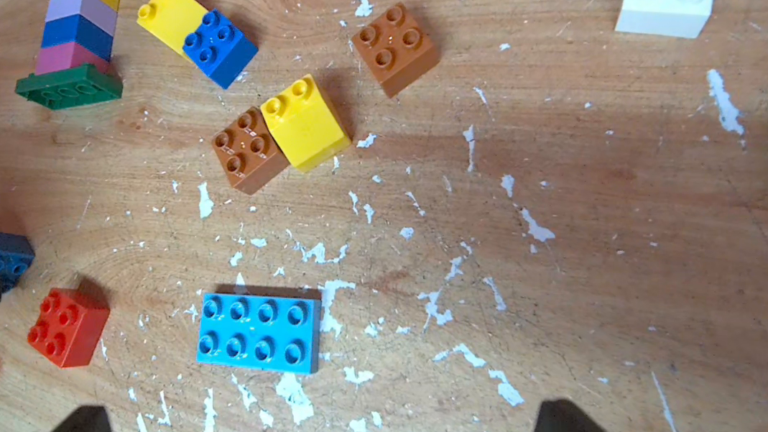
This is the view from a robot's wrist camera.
Query: If the blue lego brick near (258, 333) is nudged a bit to the right in the camera view, does the horizontal gap between it and the red lego brick near (66, 333) shrink?
Result: no
Query: If you cropped inward from the left edge of this photo, which would be cut off first, the red lego brick near (66, 333) or the yellow brick near (301, 123)?
Result: the red lego brick
Query: If a hand at the photo's centre reaches for the blue lego brick near (258, 333), does it go left or right?
Result: left
